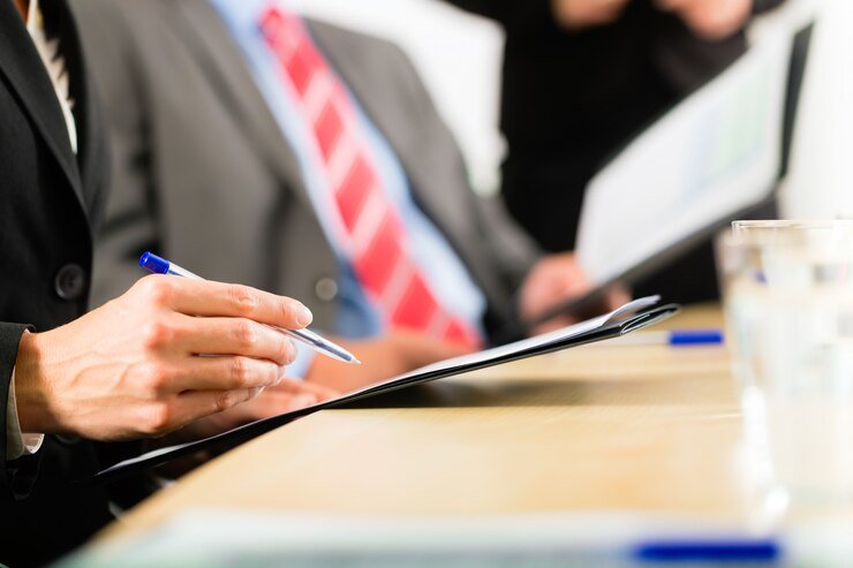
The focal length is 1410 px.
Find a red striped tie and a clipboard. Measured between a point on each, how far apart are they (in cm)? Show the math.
Red striped tie: at (357, 188), depth: about 145.0 cm
Clipboard: at (423, 375), depth: about 59.8 cm
Offset across the image: about 15.3 cm
Depth offset = 145.0 - 59.8 = 85.2 cm
Straight-line distance = sqrt(offset across the image^2 + depth offset^2) = sqrt(15.3^2 + 85.2^2) = 86.6 cm
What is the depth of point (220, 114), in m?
1.313
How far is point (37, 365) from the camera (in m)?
0.637
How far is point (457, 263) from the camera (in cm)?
150.9
